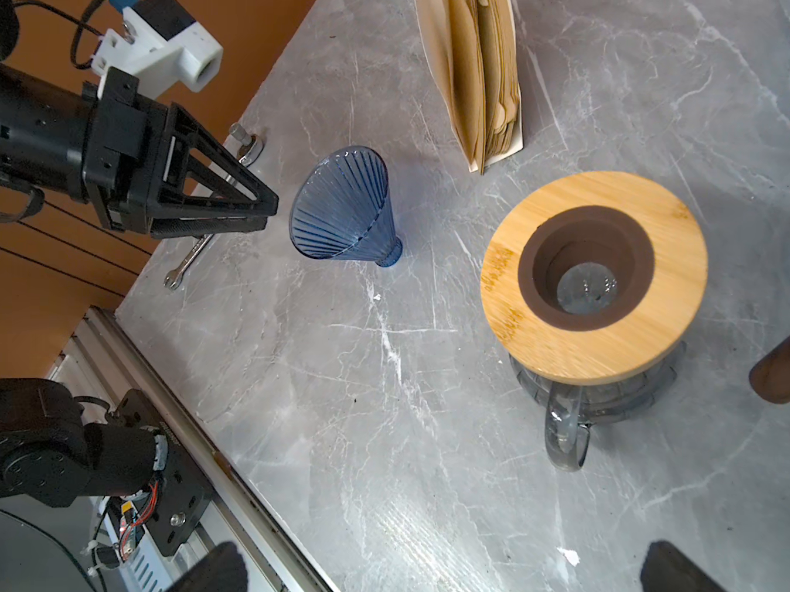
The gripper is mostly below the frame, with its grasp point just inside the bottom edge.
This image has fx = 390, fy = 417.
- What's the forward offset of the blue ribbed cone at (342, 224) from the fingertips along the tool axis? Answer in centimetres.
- About 28.6 centimetres, forward only.
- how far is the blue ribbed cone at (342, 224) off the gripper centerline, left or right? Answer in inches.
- My estimate is 3.5 inches left.
